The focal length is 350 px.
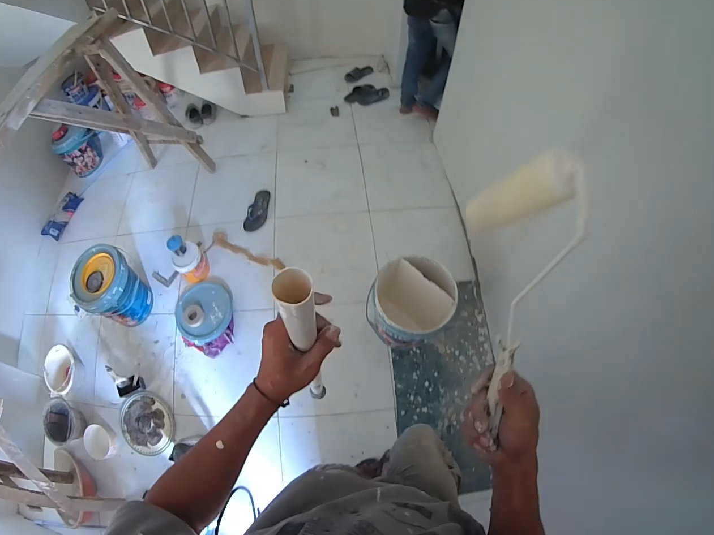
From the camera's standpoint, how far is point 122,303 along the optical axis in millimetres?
1320

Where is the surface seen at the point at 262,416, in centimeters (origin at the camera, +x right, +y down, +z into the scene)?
(-11.6, 18.7, 39.6)

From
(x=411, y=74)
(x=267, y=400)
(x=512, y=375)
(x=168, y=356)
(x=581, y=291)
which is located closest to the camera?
(x=512, y=375)

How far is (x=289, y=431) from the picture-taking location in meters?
1.363

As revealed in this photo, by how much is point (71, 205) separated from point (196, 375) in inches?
64.66

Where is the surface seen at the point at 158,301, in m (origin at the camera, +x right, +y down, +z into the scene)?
(-1.030, 0.183, 1.606)

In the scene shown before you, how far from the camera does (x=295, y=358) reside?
38.8 cm

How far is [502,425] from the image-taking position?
1.126 ft

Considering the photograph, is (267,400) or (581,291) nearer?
(267,400)

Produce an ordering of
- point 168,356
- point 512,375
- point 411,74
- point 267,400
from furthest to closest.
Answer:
point 411,74, point 168,356, point 267,400, point 512,375

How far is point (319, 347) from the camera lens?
0.391m

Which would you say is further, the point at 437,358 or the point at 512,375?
the point at 437,358

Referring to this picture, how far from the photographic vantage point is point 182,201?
72.99 inches

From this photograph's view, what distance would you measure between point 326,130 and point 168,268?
1.300 metres

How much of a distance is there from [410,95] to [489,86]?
969mm

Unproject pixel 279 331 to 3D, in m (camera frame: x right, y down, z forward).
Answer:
(-0.086, 0.072, 0.378)

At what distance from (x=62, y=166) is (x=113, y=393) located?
70.53 inches

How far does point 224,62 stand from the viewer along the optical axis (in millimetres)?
1745

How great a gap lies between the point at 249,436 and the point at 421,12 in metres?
1.959

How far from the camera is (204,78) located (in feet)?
6.199

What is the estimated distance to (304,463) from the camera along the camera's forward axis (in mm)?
1305

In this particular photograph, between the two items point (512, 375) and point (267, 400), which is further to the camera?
point (267, 400)

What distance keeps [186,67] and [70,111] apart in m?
1.146
